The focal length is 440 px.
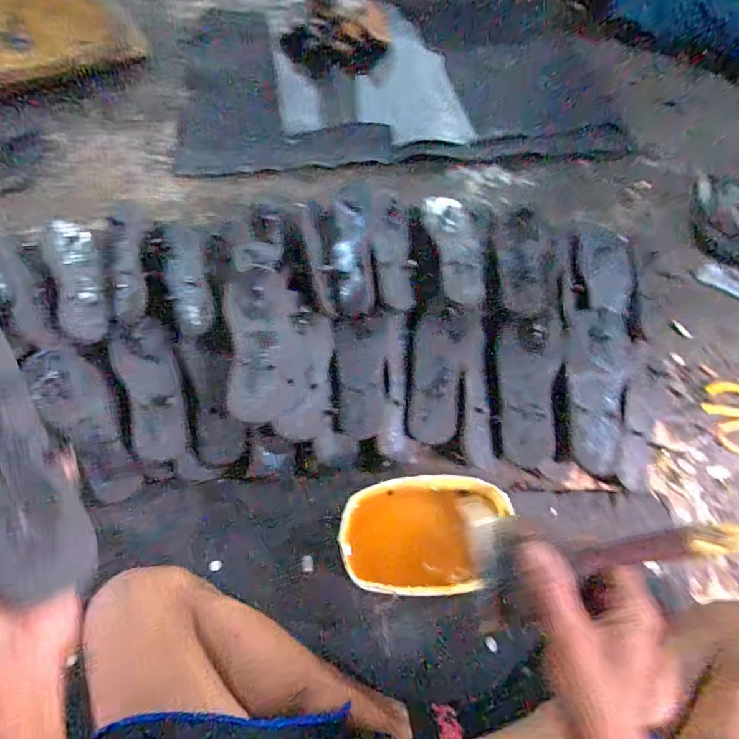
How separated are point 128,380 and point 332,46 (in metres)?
1.121

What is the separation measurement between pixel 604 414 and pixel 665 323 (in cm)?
26.6

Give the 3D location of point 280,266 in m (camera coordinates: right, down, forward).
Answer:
(-0.143, -0.165, 0.717)

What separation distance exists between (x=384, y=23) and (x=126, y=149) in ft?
2.447

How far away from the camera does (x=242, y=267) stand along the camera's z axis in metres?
0.701

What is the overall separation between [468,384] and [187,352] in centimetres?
42.0

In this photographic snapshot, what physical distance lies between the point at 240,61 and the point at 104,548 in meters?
1.187

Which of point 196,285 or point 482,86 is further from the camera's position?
point 482,86

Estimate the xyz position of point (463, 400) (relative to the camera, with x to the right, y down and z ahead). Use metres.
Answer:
(0.137, 0.046, 0.646)

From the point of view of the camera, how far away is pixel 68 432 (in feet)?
1.939

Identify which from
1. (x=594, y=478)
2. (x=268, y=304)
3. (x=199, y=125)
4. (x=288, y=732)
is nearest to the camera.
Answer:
(x=288, y=732)

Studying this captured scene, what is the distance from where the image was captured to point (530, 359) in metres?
0.654

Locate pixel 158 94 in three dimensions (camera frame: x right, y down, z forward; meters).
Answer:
(-0.533, -0.695, 1.123)

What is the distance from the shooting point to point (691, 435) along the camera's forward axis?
66.1 cm

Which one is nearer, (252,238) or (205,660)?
(205,660)

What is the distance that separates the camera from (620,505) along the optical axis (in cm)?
60.0

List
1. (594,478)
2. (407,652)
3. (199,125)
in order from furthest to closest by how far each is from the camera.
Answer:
(199,125) → (594,478) → (407,652)

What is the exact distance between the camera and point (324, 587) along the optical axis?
567 mm

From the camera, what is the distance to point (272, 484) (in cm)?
61.7

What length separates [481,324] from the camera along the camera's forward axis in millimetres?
685

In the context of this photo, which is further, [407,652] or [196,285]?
[196,285]

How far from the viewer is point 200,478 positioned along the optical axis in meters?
0.619

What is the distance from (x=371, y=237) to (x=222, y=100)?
712mm
